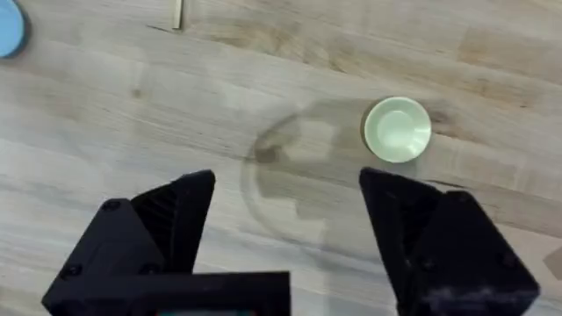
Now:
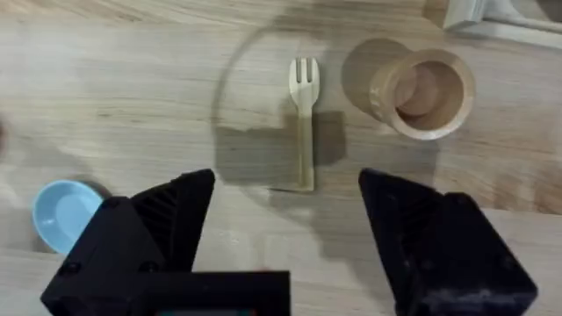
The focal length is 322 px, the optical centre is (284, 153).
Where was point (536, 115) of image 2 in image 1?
[332, 0]
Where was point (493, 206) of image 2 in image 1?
[302, 62]
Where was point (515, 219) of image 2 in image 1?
[316, 73]
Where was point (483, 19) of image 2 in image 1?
out of view
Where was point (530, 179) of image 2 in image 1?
[326, 45]
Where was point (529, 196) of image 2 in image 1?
[325, 57]
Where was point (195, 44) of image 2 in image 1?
out of view
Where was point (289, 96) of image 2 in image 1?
out of view
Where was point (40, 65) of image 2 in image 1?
out of view
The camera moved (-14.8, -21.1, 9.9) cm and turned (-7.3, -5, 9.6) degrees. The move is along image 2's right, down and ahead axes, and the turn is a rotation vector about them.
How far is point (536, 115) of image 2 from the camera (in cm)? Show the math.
In image 1: (332, 0)
Lens distortion: small
With the camera's turn undone = (332, 0) rotated by (7.3, 5, -9.6) degrees = (333, -65)
Disparity in x = 333 − 536 = -203 px
Pixels from centre = 333 − 284 = 49 px
Depth = (focal length × move right − pixels from centre × move ahead) ÷ disparity = (322 × (-14.8) − 49 × 9.9) ÷ (-203) = (-4765.6 − 485.1) ÷ (-203) = -5250.7 ÷ (-203) = 25.9 cm
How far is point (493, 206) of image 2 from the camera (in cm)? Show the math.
In image 1: (302, 62)
Lens distortion: small
With the camera's turn undone = (302, 62) rotated by (7.3, 5, -9.6) degrees = (312, 11)
Disparity in y = 11 − 206 = -195 px
Pixels from centre = 11 − 153 = -142 px
Depth = (focal length × move down − pixels from centre × move ahead) ÷ disparity = (322 × (-21.1) − (-142) × 9.9) ÷ (-195) = (-6794.2 − (-1405.8)) ÷ (-195) = -5388.4 ÷ (-195) = 27.6 cm
